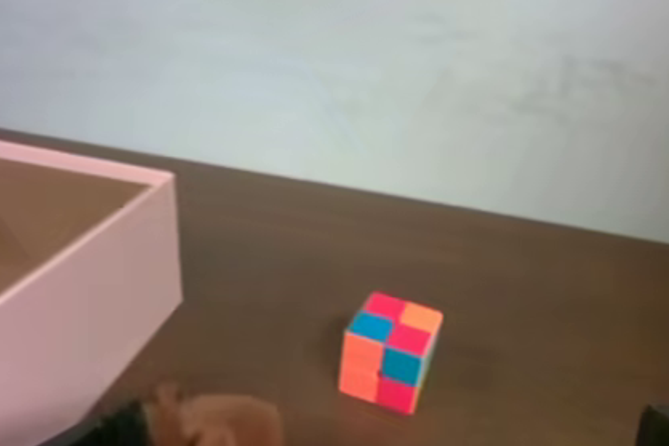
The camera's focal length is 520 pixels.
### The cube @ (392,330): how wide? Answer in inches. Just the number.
2.0

